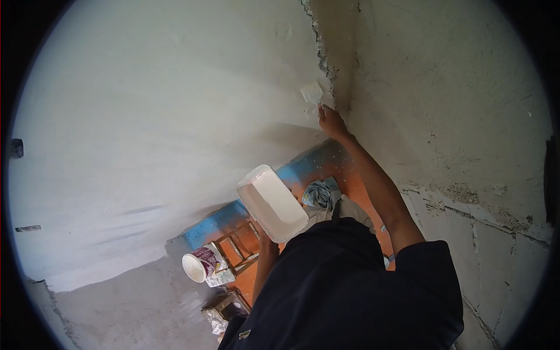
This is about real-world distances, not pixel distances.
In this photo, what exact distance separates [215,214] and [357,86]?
1765 millimetres

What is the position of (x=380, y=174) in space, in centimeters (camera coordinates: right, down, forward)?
(24.1, -1.9, 40.5)

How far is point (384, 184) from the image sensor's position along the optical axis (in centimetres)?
39.0

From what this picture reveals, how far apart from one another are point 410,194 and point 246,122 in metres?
0.94

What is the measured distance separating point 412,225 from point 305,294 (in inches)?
10.16

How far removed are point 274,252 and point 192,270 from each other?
2.510 ft

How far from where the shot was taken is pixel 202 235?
1.92m

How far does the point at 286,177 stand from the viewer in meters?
1.58

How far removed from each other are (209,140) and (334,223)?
0.45 m

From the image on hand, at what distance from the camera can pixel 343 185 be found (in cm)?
141.3

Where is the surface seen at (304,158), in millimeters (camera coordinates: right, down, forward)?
(172, -197, 1526)

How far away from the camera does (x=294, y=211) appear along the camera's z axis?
438mm

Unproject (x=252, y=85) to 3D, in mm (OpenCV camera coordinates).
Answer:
(-77, -234, 386)

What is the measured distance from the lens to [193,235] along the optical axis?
75.59 inches

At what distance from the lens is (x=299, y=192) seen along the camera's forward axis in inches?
60.13

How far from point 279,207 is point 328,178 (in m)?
1.07

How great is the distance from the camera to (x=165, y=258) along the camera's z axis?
157.5cm

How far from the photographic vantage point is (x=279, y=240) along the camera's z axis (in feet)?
1.41
